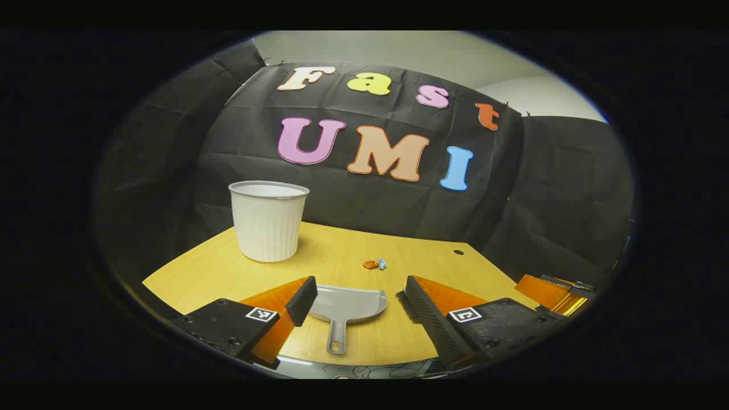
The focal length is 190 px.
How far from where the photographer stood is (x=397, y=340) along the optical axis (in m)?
0.250

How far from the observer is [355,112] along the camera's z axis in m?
0.704

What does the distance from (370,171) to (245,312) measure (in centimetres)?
75.7

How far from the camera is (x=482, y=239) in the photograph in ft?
2.917

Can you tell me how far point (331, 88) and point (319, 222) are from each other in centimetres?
72.7

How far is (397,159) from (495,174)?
1.900ft

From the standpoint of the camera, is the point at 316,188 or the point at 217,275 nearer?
the point at 217,275

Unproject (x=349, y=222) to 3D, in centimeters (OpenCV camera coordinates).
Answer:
(-6.5, 7.7, 82.9)

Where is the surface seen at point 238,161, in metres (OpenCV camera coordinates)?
(-0.602, -0.255, 0.699)

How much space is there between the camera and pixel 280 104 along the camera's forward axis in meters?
0.662

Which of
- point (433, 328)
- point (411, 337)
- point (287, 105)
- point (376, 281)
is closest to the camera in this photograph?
point (433, 328)

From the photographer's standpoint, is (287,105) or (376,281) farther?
(287,105)

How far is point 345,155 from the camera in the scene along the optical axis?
75.3cm

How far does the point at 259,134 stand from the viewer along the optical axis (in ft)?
2.241

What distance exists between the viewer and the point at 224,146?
67.3 centimetres

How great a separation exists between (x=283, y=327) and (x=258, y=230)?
383 mm

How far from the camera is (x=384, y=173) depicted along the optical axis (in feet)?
2.563

